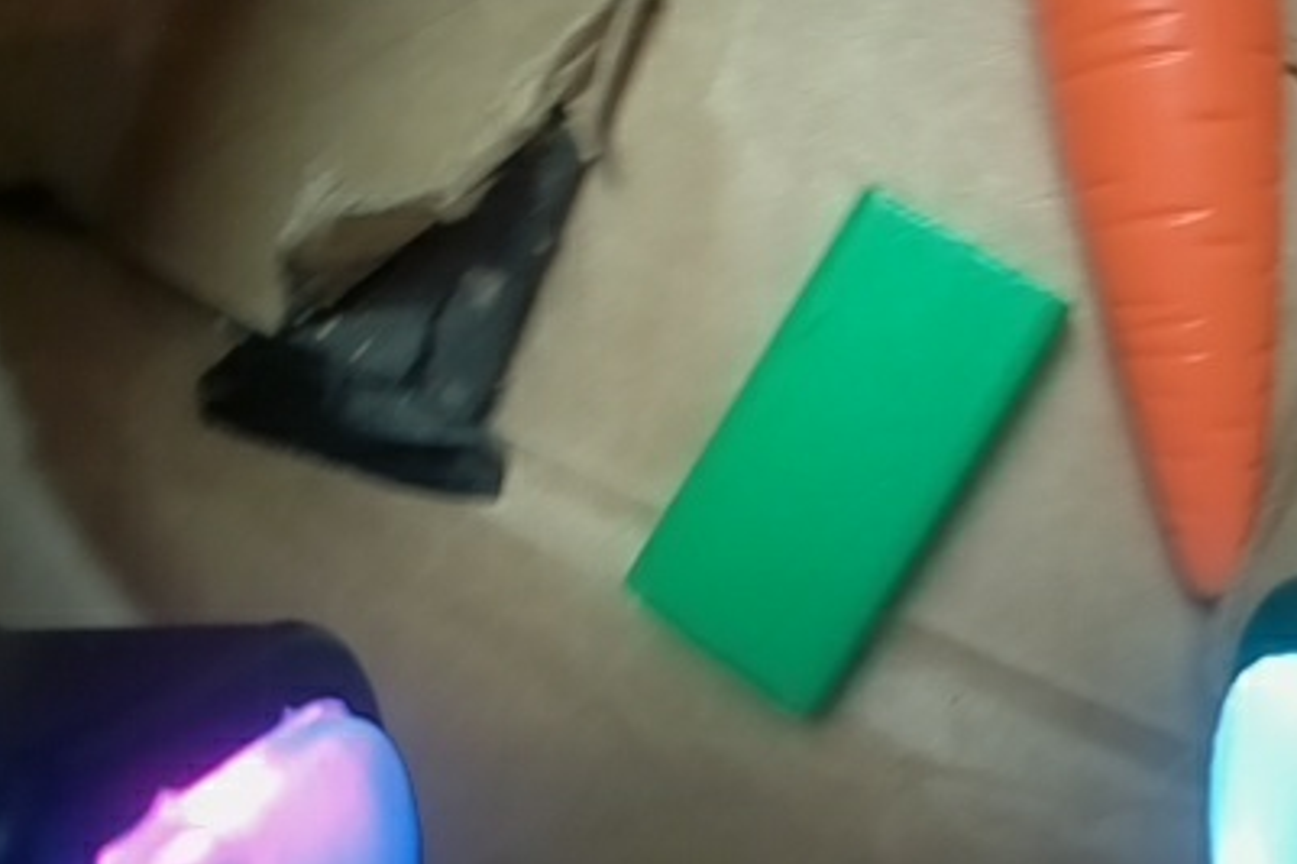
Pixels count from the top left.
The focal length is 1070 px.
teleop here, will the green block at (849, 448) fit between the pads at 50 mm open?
Yep.
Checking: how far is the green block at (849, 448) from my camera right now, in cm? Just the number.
12.9
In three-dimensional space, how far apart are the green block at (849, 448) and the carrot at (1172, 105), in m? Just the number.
0.053
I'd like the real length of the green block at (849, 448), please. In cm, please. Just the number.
5.9
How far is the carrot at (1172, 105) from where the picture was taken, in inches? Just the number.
4.5
